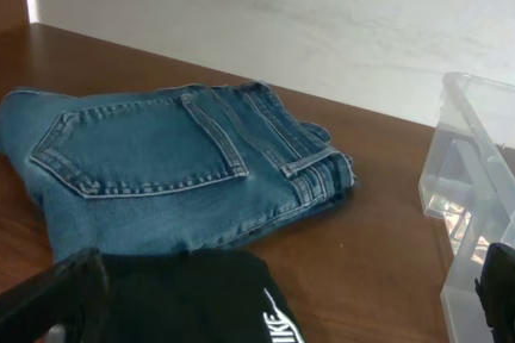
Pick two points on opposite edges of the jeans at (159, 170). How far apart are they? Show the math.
Real size ≈ 26.5 cm
Opposite edges: (19, 174), (350, 166)
Size in pixels = sqrt((350 - 19)^2 + (174 - 166)^2) = 331 px
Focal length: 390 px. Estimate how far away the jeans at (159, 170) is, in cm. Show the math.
Depth = focal length * real size / size in pixels = 390 * 26.5 / 331 = 31.2 cm
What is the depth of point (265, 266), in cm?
26.5
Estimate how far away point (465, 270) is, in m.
0.31
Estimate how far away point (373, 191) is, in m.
0.44
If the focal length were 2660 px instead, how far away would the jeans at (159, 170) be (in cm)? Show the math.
Depth = focal length * real size / size in pixels = 2660 * 26.5 / 331 = 213.0 cm
